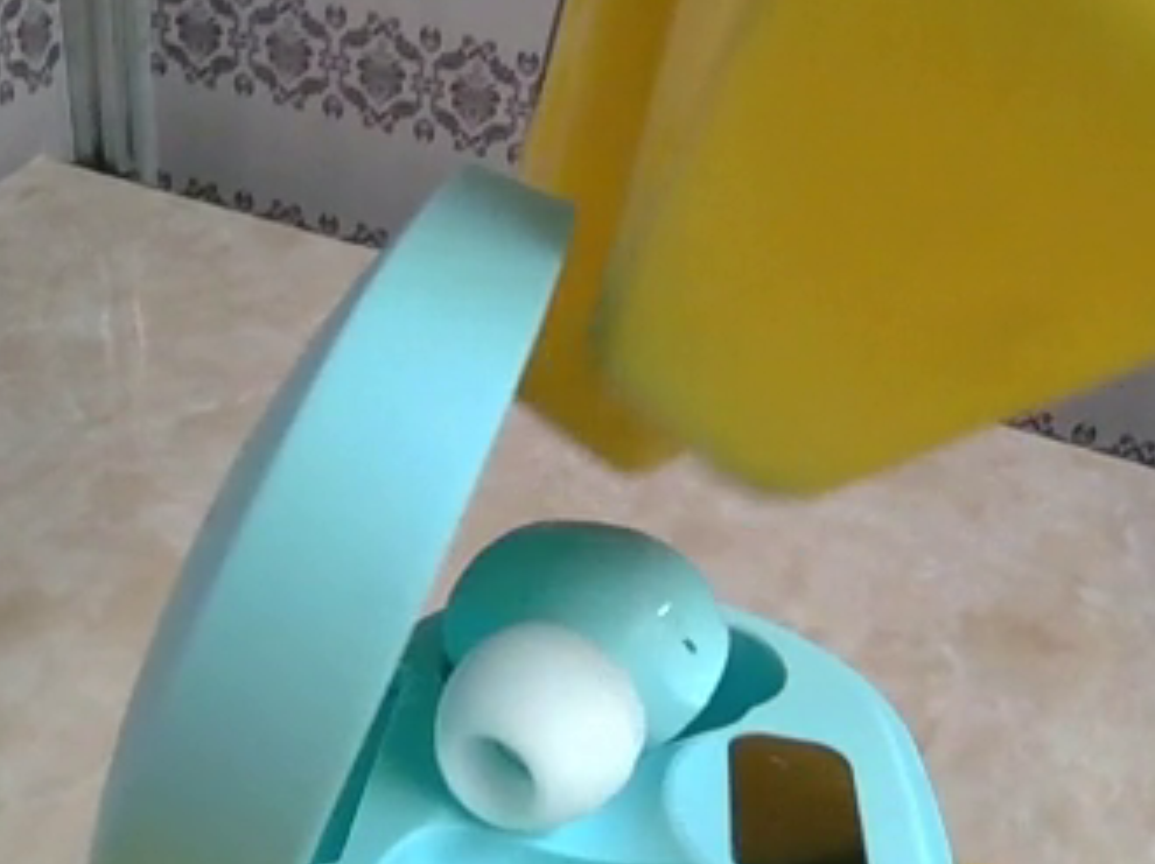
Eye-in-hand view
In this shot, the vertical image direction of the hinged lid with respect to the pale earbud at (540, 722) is up.
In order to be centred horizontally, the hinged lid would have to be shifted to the right.
